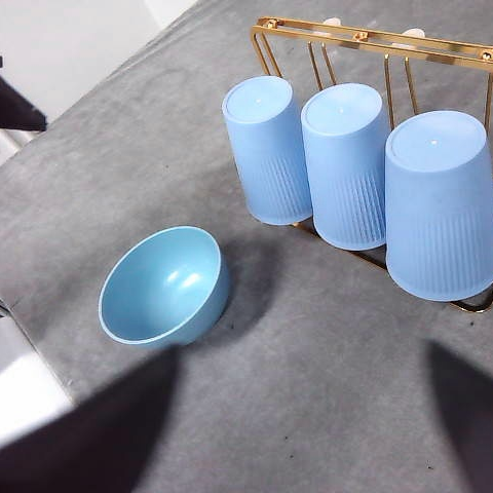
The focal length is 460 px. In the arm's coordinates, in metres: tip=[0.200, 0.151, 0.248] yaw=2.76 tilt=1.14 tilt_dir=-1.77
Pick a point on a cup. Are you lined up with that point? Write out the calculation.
Cup: pixel (260, 108)
Where the gripper would land, going straight down: below the image
Offset right in the image ≈ -0.059 m
Offset up in the image ≈ 0.249 m
Image right, in the arm's axes = (cos(yaw), sin(yaw)) = (cos(2.76), sin(2.76)) = (-0.928, 0.372)
Image up, in the arm's axes = (-sin(yaw), cos(yaw)) = (-0.372, -0.928)
Move = offset right × image right + offset up × image up = -0.059 × (-0.928, 0.372) + 0.249 × (-0.372, -0.928) = (-0.038, -0.253) m
Target = tip + move = (0.200, 0.151) + (-0.038, -0.253) = (0.162, -0.102) m
Length of the move = √((-0.038)² + (-0.253)²) = 0.256 m
Lined up (within 0.02 m)? 0.256 ≥ 0.02, so no
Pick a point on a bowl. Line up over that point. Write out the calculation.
Bowl: pixel (164, 293)
Where the gripper would land, going straight down: below the image
Offset right in the image ≈ -0.221 m
Offset up in the image ≈ 0.209 m
Image right, in the arm's axes = (cos(yaw), sin(yaw)) = (cos(2.76), sin(2.76)) = (-0.928, 0.372)
Image up, in the arm's axes = (-sin(yaw), cos(yaw)) = (-0.372, -0.928)
Move = offset right × image right + offset up × image up = -0.221 × (-0.928, 0.372) + 0.209 × (-0.372, -0.928) = (0.127, -0.276) m
Target = tip + move = (0.200, 0.151) + (0.127, -0.276) = (0.327, -0.125) m
Length of the move = √(0.127² + (-0.276)²) = 0.304 m
Already lined up (within 0.02 m)? 0.304 ≥ 0.02, so no
